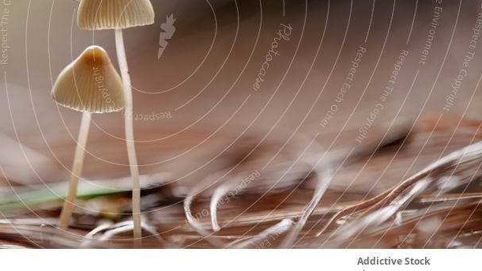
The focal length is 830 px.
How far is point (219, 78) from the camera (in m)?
0.169
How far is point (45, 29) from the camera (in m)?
0.168
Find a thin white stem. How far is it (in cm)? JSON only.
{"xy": [129, 137], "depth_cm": 16.9}
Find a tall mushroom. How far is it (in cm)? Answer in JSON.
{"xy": [118, 14], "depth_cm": 15.5}
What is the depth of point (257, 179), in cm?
17.0
